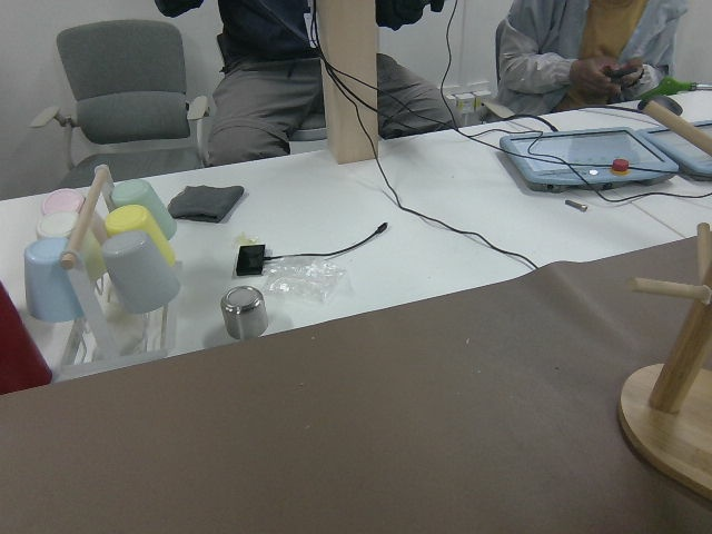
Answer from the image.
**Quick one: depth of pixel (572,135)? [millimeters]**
Approx. 1142 mm

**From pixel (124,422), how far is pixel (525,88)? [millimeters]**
Approx. 1602 mm

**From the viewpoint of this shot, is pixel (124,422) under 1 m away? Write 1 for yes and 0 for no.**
1

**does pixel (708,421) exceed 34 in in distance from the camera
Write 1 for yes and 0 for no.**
0

